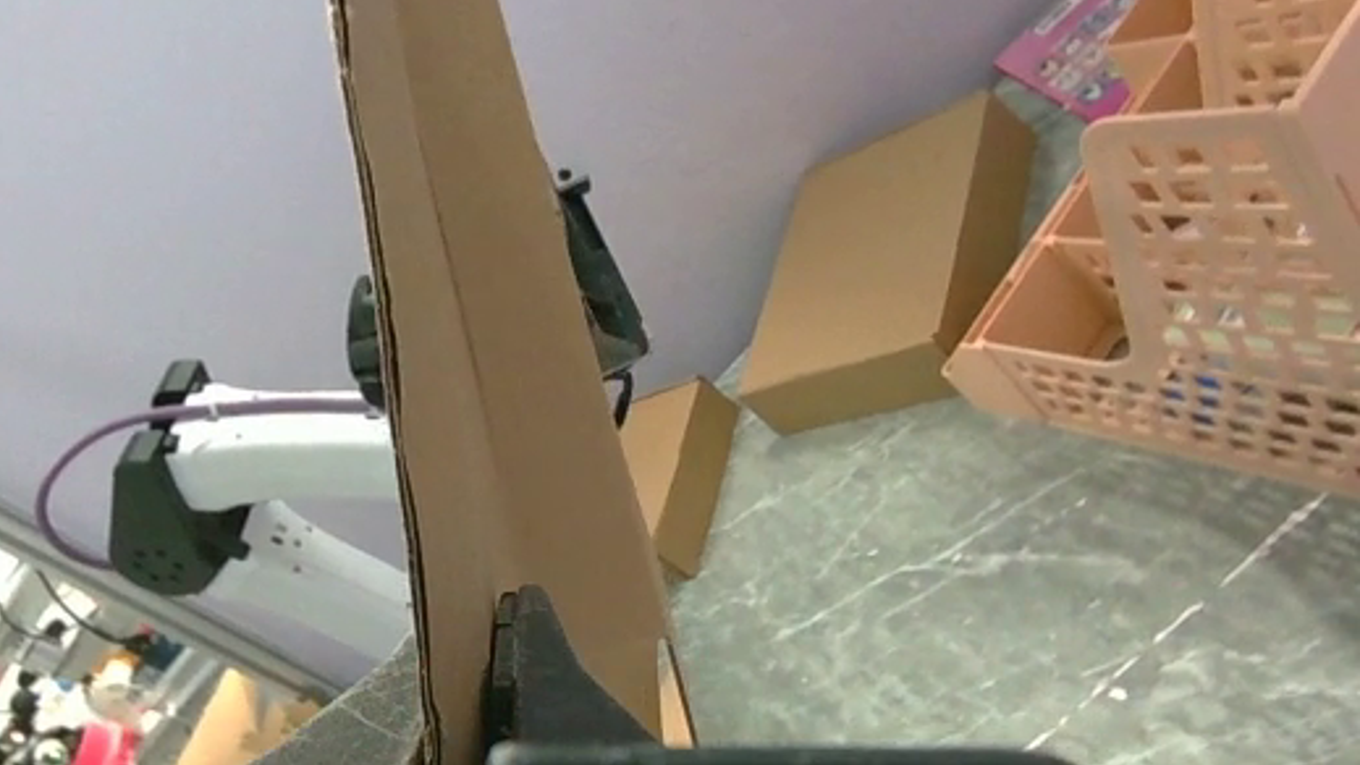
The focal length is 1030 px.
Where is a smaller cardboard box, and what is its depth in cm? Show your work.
Pixel: (902, 239)
Edges: (842, 419), (946, 109)
Span in the image = √((946 - 842)² + (419 - 109)²) = 327 px
Physical span ≈ 27.5 cm
Distance = focal length × physical span / span in the image = 1030 × 27.5 / 327 = 86.6 cm
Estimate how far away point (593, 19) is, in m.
0.86
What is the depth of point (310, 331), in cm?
90.5
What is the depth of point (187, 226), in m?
0.84
